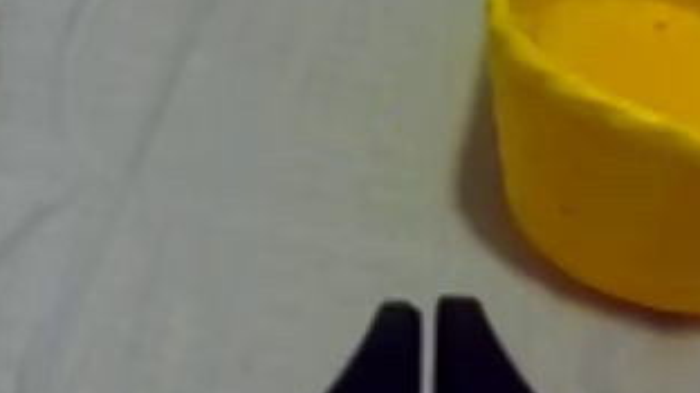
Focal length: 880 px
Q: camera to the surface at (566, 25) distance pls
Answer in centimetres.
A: 40.5
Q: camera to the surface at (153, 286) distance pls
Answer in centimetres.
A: 30.3
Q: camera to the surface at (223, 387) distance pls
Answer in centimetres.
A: 28.1
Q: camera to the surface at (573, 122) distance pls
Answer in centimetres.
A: 24.7
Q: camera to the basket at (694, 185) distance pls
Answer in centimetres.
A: 24.4
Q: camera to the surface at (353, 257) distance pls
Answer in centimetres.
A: 31.8
